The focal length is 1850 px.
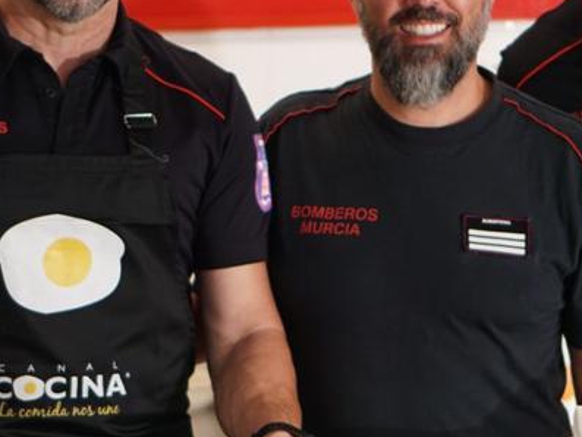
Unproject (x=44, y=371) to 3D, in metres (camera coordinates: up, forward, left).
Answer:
(-0.21, 2.48, 0.33)

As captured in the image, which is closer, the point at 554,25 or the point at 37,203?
the point at 37,203

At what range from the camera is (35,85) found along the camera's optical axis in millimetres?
2569

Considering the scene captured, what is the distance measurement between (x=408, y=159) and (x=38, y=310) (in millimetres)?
580

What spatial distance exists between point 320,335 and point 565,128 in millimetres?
468

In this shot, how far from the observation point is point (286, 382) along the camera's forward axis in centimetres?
253

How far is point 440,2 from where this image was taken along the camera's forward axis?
2662mm

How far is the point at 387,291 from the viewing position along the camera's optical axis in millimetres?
2614

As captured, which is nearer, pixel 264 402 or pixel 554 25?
pixel 264 402

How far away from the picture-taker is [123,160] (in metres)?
2.54

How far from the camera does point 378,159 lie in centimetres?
268

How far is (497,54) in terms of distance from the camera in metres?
4.68

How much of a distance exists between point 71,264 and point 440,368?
537mm

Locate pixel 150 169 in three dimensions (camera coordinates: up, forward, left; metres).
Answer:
(0.07, 2.55, 0.19)

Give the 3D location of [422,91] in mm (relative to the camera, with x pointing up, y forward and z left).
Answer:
(182, 2647, -189)

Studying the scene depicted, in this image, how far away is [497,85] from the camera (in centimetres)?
274

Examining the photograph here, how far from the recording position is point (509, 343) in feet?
8.60

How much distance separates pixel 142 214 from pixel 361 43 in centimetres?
216

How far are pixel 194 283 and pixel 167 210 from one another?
29 centimetres

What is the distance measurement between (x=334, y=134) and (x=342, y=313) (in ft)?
0.93
